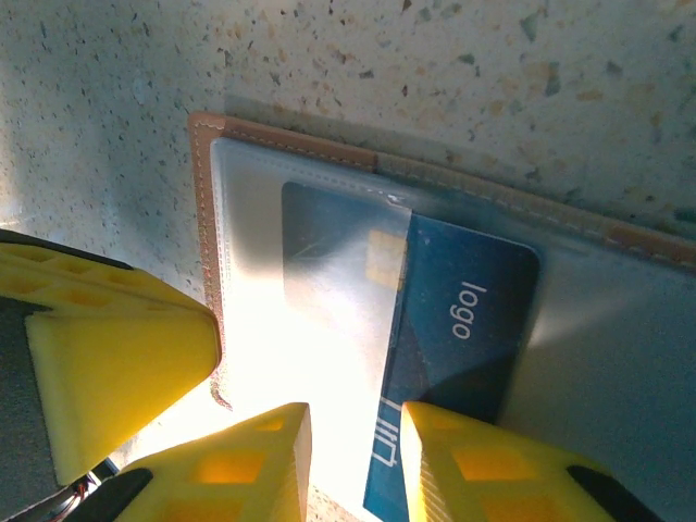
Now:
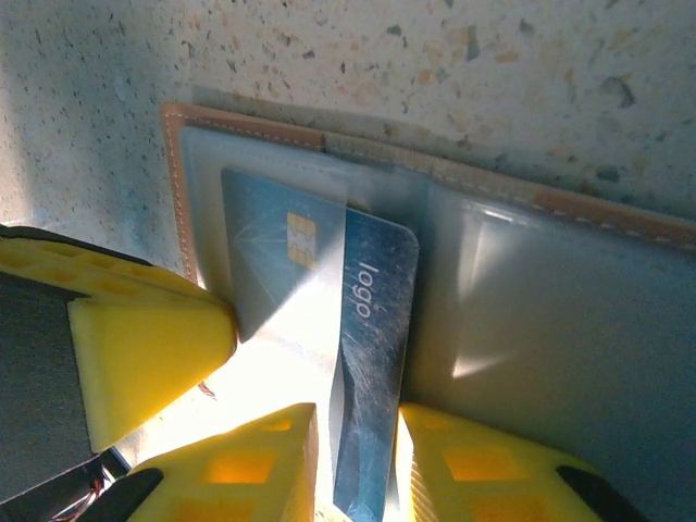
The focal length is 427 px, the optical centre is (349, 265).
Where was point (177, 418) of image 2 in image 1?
[180, 424]
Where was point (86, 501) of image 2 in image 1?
[69, 506]
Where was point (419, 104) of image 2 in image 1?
[487, 134]
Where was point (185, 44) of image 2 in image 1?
[221, 51]
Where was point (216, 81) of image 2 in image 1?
[256, 92]
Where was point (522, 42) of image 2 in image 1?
[608, 83]
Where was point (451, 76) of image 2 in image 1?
[526, 109]
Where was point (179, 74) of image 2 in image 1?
[212, 82]
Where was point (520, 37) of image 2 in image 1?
[606, 77]
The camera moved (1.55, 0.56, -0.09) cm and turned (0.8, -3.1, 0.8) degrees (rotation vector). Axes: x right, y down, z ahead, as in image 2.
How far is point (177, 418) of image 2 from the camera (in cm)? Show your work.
Match in image 1: (180, 424)
Lens distortion: small
Corrected for the turn = (180, 424) rotated by (-0.8, 3.1, -0.8) degrees = (208, 430)
Shift in x = 208 − 177 = 31 px
Pixels from centre = 208 − 349 = -141 px
Depth = (focal length × move right − pixels from centre × move ahead) ÷ shift = (427 × 1.55 − (-141) × (-0.09)) ÷ 31 = (661.85 − 12.69) ÷ 31 = 649.16 ÷ 31 = 20.9 cm
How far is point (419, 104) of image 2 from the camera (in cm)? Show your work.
Match in image 1: (487, 134)
Lens distortion: small
Corrected for the turn = (487, 134) rotated by (-0.8, 3.1, -0.8) degrees = (510, 136)
Shift in x = 510 − 419 = 91 px
Pixels from centre = 510 − 349 = 161 px
Depth = (focal length × move right − pixels from centre × move ahead) ÷ shift = (427 × 1.55 − 161 × (-0.09)) ÷ 91 = (661.85 − (-14.49)) ÷ 91 = 676.34 ÷ 91 = 7.4 cm
